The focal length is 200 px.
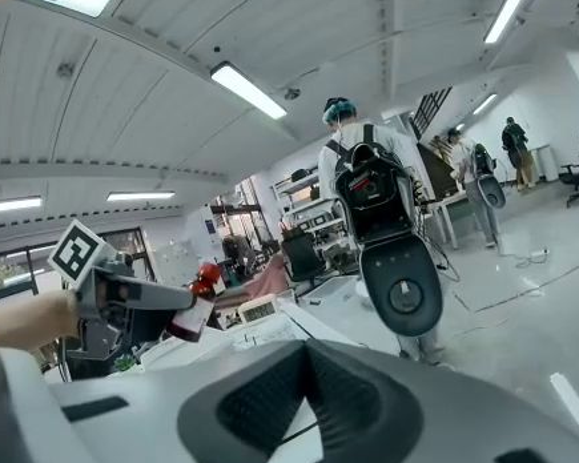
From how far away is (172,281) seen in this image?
432.4cm

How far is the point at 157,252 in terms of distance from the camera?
4325 mm

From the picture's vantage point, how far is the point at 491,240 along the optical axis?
1905mm

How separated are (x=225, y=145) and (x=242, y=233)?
7.319 feet

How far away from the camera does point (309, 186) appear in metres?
3.83

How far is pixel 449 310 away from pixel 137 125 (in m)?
3.70

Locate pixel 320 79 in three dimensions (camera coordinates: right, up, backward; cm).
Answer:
(37.9, 205.5, -232.0)

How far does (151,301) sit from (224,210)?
4881 millimetres

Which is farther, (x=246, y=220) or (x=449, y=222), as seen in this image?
(x=246, y=220)

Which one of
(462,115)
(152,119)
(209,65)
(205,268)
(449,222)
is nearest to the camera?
(205,268)

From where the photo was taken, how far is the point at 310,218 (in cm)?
350.6

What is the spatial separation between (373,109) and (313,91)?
1248 millimetres

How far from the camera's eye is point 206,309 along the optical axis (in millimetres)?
233

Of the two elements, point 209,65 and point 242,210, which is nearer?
point 209,65

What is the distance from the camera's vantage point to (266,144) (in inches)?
143.65

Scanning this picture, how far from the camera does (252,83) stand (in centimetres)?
166.9

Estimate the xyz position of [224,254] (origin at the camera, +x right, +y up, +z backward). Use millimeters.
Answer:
(-1663, -585, -4985)

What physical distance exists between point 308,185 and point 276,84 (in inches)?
72.34

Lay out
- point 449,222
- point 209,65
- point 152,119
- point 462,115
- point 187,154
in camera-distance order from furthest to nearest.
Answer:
point 462,115 > point 187,154 > point 449,222 > point 152,119 > point 209,65

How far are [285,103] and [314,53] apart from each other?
88.1 cm

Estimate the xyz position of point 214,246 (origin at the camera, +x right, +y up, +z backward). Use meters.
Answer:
(-1.914, -0.384, -5.006)

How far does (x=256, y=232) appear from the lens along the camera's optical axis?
194.99 inches
